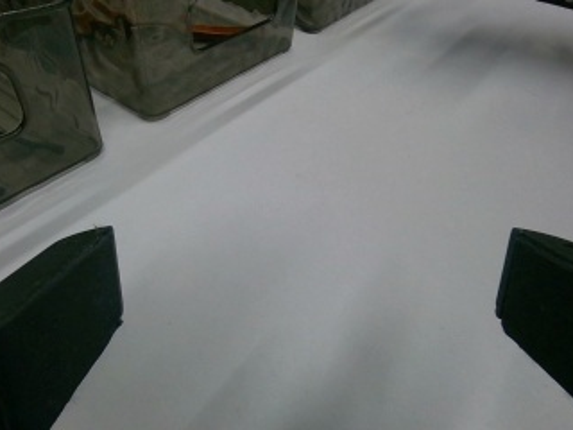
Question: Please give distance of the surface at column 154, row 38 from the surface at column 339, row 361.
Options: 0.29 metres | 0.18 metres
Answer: 0.18 metres

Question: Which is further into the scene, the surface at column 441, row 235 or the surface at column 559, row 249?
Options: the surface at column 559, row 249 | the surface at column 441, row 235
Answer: the surface at column 441, row 235

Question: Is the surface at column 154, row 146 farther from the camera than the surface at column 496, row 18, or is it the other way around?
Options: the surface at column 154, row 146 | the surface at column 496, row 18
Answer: the surface at column 496, row 18

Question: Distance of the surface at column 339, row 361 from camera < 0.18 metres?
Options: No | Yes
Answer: Yes

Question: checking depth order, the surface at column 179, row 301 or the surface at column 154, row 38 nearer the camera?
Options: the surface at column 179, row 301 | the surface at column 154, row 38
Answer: the surface at column 179, row 301

